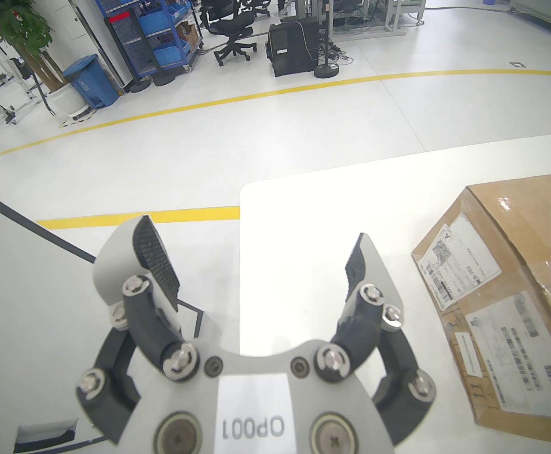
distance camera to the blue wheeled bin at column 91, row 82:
8 ft
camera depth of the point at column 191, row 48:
9 ft
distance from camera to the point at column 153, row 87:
9 ft
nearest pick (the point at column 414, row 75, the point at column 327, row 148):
the point at column 327, row 148
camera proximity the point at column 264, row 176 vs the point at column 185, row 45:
the point at column 264, row 176
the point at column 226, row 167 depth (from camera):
5 ft
